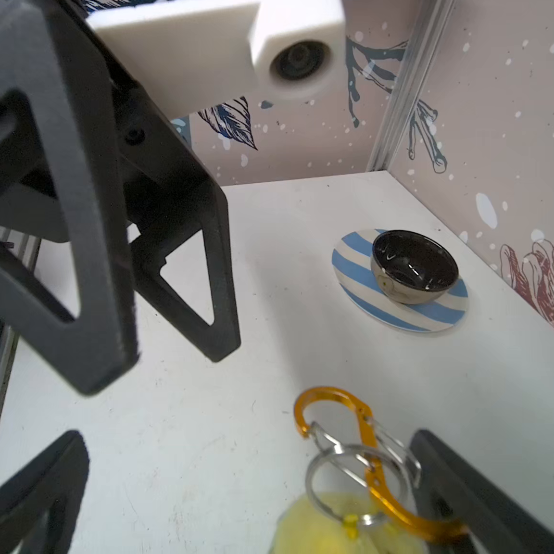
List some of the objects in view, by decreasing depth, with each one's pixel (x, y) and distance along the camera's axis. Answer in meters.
- blue striped plate: [351, 257], 0.522 m
- dark ceramic bowl: [409, 267], 0.474 m

